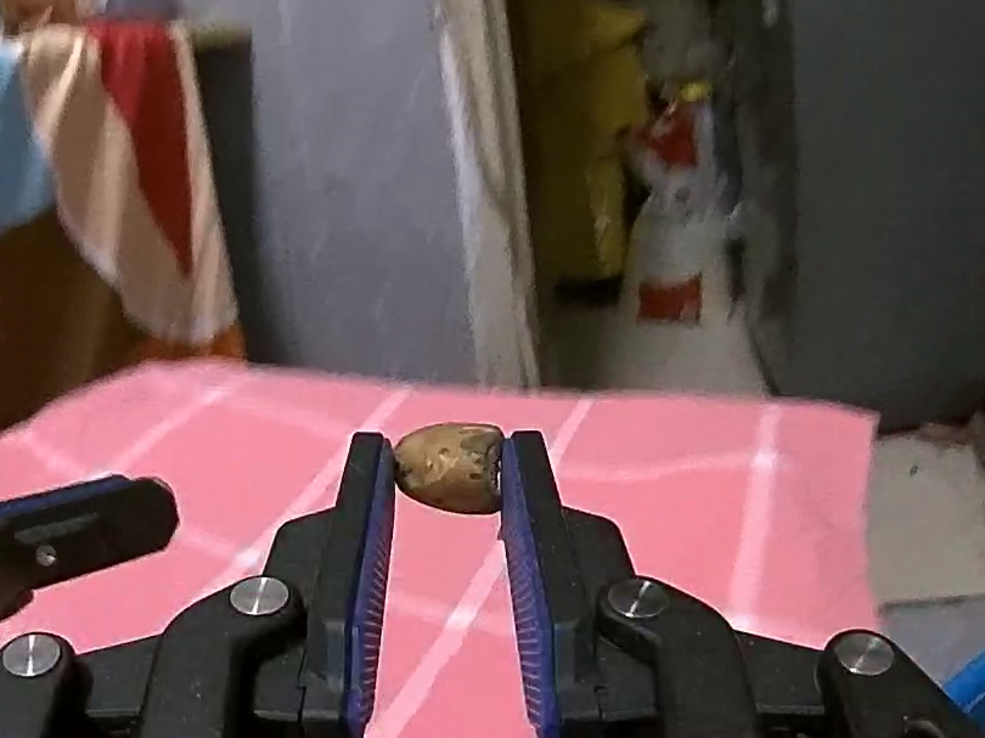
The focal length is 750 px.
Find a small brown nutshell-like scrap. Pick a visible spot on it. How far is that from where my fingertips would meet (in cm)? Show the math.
Where the fingertips would meet: at (441, 465), depth: about 12.9 cm
Small brown nutshell-like scrap: at (445, 467), depth: about 12.1 cm
Ahead = object depth - fingertip depth = 12.1 - 12.9 = -0.8 cm
Right of the fingertips: about 0.1 cm
Down from the fingertips: about -0.2 cm
Distance = sqrt(ahead^2 + right^2 + down^2) = sqrt((-0.8)^2 + 0.1^2 + (-0.2)^2) = 0.8 cm
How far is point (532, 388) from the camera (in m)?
0.802
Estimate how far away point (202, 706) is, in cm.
6.1
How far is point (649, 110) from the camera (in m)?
1.581
